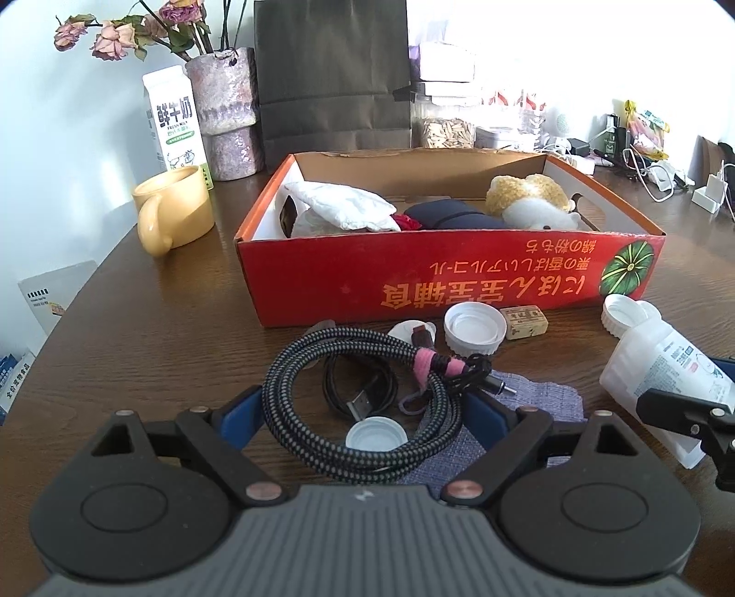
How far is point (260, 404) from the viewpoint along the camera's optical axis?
0.13 metres

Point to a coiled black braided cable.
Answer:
(283, 395)

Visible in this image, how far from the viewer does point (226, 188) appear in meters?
0.52

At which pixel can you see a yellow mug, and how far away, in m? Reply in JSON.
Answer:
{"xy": [175, 207], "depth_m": 0.330}

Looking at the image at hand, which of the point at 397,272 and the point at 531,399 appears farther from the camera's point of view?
the point at 397,272

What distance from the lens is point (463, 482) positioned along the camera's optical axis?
0.06 metres

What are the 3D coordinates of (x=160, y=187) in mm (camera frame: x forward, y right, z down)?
(370, -268, -156)

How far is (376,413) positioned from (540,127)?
0.73m

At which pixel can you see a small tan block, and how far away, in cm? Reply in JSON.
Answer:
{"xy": [524, 323], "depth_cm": 21.6}

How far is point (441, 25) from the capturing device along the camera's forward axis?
1.384 feet

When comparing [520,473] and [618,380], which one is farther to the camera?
[618,380]

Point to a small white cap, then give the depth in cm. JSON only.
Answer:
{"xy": [375, 434], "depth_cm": 16.2}

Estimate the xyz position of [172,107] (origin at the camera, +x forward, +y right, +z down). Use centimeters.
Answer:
(40.8, -30.3, -31.3)

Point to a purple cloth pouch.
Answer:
[542, 400]

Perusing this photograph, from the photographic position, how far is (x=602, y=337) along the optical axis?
214mm

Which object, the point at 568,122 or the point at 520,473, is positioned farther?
the point at 568,122

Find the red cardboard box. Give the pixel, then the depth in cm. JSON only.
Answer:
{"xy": [460, 271], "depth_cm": 21.0}

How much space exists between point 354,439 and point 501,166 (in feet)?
1.22

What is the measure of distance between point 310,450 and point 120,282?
332 millimetres

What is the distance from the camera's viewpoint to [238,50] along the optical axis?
0.42 metres

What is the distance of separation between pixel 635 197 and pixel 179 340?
72.9cm

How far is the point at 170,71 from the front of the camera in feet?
1.28

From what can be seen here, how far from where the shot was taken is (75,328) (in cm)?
25.5
